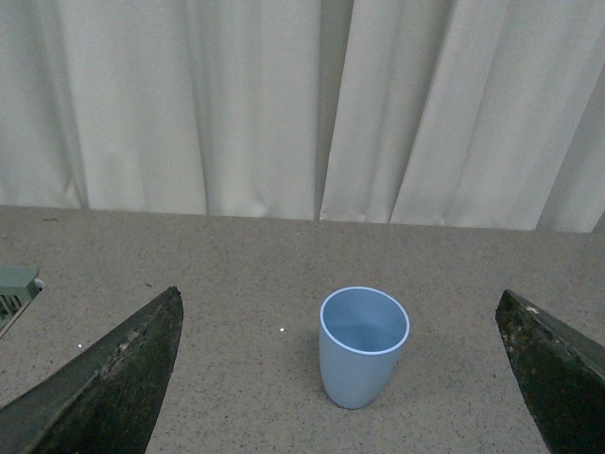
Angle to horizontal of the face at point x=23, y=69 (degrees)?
Around 88°

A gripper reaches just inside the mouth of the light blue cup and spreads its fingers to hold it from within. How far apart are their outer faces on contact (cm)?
Around 7.5 centimetres

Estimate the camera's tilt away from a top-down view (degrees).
Around 57°

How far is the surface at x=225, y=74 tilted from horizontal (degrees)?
Around 90°

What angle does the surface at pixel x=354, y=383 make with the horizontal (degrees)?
Around 81°

